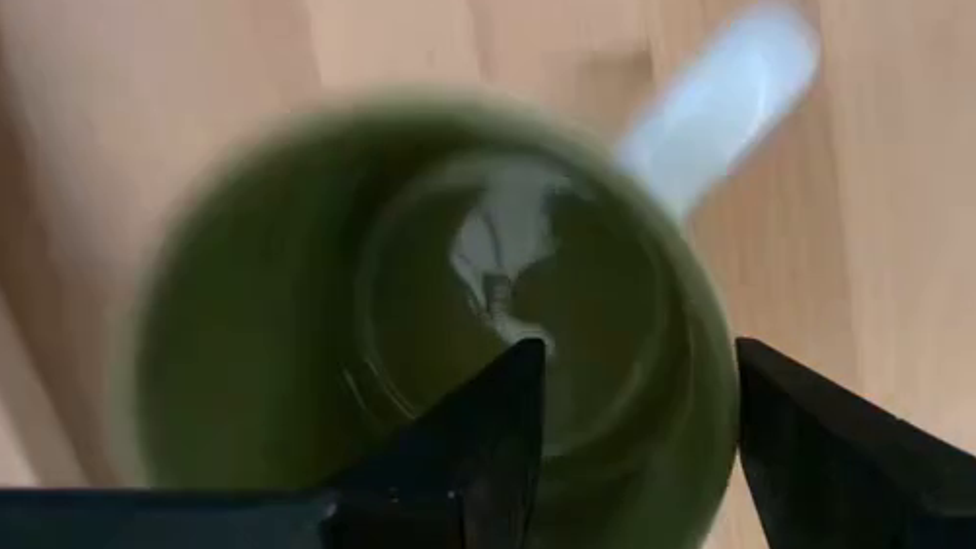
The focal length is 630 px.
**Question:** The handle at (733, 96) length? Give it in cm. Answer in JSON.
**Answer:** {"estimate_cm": 6.2}

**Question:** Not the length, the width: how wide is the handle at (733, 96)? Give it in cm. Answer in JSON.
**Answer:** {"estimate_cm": 2.8}

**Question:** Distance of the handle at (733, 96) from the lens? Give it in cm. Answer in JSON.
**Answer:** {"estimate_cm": 17.4}

